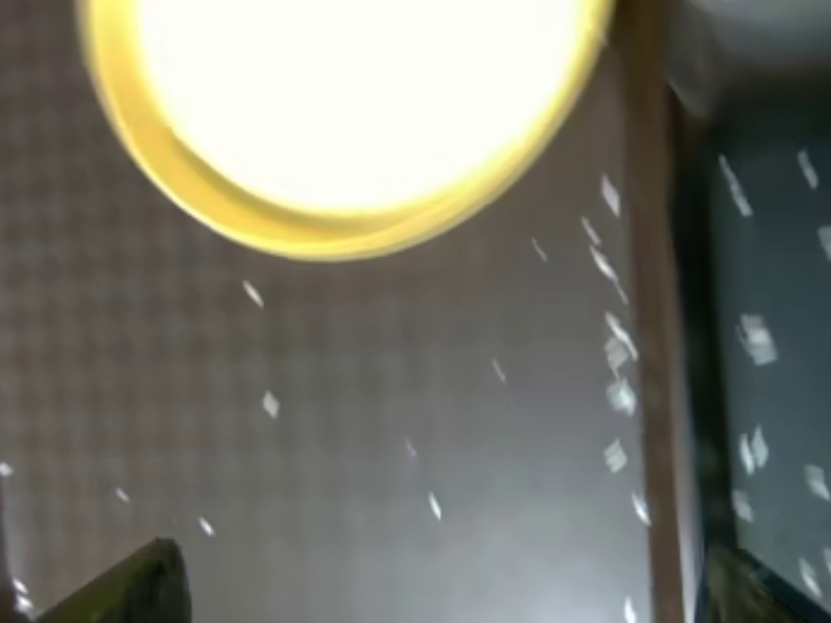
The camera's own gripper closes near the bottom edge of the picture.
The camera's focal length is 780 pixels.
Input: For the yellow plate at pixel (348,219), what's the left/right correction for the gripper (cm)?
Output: left by 3.0 cm
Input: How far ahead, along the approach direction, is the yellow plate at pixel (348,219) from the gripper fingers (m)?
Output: 0.184 m
